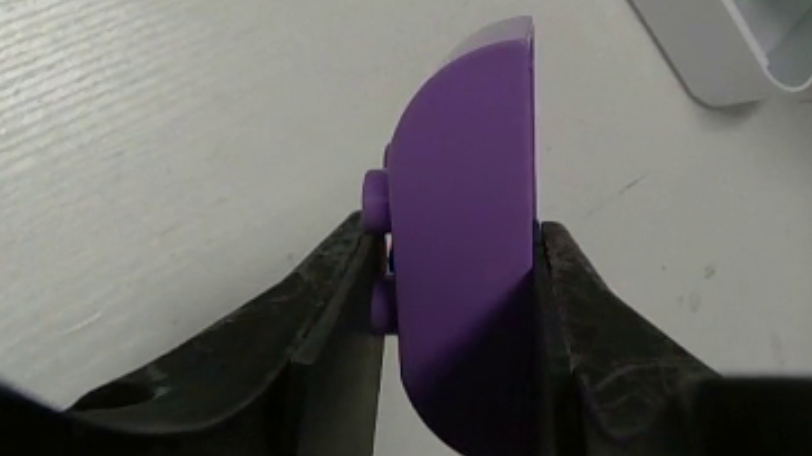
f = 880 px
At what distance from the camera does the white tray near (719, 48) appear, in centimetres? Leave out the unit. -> 33.9
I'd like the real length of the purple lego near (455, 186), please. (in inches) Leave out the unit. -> 2.2
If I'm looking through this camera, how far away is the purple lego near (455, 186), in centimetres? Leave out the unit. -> 11.8
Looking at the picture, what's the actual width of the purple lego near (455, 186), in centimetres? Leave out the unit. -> 1.9
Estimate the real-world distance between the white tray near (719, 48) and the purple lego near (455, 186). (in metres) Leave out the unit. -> 0.244
